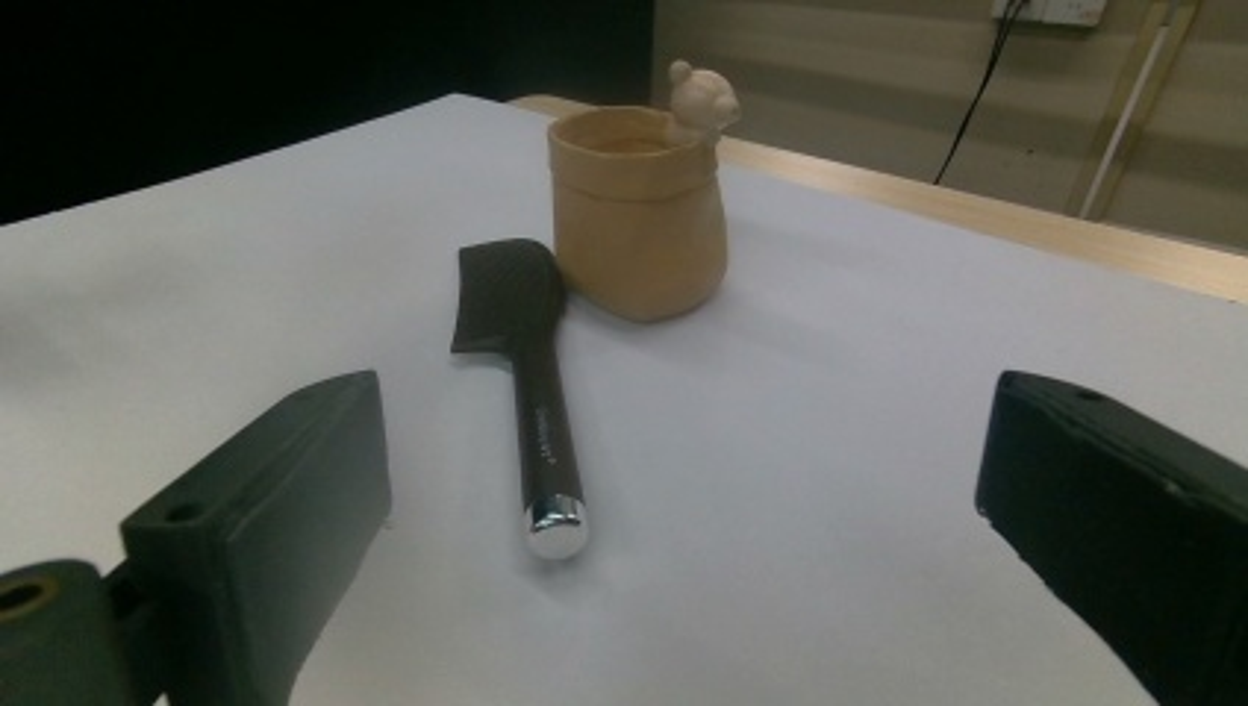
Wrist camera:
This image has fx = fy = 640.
In this image, is the tan cup located at [640, 207] narrower than 3 centimeters? Write 1 for yes and 0 for no.
0
Please tell me the depth of the black comb located at [531, 398] as seen from the camera. Tell me briefly.
23.5 centimeters.
From this vantage point, how far off is the tan cup located at [640, 207]? Tell me briefly.
26.4 centimeters from the camera.
